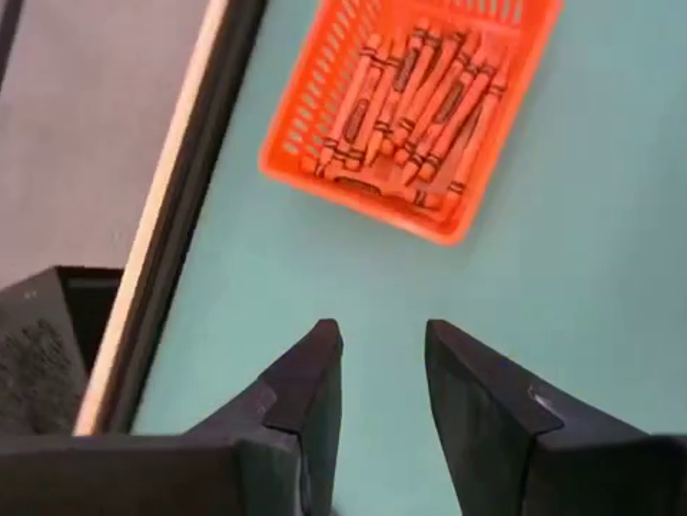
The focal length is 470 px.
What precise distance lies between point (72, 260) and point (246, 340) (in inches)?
44.30

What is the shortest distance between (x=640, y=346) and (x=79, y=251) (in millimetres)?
1298

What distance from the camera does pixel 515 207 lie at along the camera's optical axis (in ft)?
0.926

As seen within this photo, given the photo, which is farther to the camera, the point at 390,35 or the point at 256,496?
the point at 390,35

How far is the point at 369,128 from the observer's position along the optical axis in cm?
28.9

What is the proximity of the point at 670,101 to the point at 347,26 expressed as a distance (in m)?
0.194

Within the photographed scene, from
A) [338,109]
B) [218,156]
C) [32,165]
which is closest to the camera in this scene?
[338,109]

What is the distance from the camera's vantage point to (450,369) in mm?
86

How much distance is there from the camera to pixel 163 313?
325mm

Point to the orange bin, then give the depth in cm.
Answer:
[401, 108], 29.0 cm

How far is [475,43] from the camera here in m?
0.278

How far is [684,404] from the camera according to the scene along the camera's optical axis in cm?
25.2

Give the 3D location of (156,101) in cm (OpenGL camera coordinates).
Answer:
(-49.3, 41.3, -121.6)

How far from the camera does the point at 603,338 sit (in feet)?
0.868

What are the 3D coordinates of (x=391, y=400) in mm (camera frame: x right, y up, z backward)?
(30, -88, -286)

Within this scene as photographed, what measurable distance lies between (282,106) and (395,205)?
0.084 meters

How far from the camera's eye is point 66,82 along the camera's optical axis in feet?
4.228
